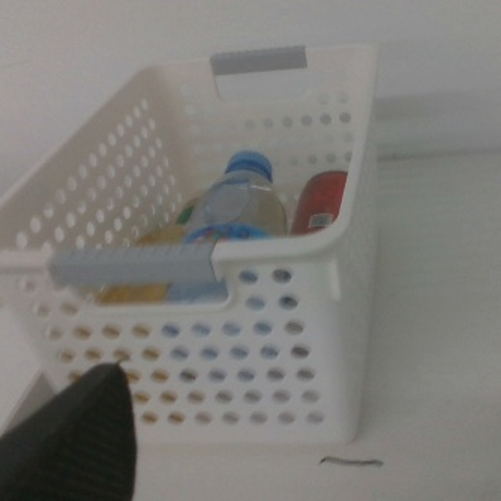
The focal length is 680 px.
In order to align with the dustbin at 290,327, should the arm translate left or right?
left
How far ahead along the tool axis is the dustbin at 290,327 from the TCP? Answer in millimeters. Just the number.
170
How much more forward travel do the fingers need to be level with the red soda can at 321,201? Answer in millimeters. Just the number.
342
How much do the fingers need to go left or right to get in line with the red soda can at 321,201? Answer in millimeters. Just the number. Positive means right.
-2
